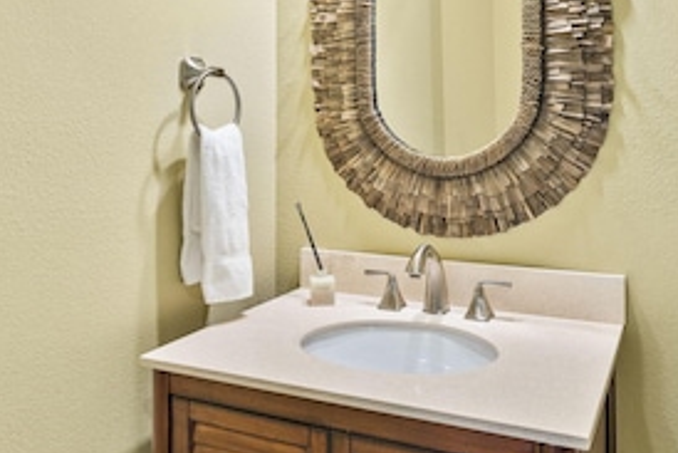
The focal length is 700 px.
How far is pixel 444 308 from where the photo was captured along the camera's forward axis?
1616 mm

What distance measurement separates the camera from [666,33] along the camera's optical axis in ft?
4.53

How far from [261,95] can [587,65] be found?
0.81 metres

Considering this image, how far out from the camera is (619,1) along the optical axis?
1417mm

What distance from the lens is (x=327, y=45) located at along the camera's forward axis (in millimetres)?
1731

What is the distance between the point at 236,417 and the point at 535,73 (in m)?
0.93

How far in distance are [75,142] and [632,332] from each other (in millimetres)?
1198

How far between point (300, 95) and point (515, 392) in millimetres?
967

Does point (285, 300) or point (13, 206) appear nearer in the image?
point (13, 206)

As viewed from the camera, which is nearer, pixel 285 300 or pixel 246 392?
pixel 246 392

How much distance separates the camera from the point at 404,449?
1166 mm

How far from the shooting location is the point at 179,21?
4.93 feet

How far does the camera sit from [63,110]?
50.5 inches

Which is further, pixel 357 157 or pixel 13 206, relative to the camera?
pixel 357 157

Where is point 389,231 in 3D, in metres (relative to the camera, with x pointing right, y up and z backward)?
(0.13, 0.00, -1.75)

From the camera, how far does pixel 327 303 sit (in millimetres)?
1721

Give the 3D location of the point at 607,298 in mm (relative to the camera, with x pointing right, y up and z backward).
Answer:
(583, -148, -1502)

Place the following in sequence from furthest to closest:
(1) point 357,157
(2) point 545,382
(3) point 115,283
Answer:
(1) point 357,157 > (3) point 115,283 > (2) point 545,382

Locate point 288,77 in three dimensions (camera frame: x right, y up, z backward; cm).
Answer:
(-13, 40, -181)

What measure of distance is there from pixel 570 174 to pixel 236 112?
0.79m

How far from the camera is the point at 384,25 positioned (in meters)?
1.67

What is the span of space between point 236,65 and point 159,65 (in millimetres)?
256

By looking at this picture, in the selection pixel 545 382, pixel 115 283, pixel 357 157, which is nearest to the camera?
pixel 545 382
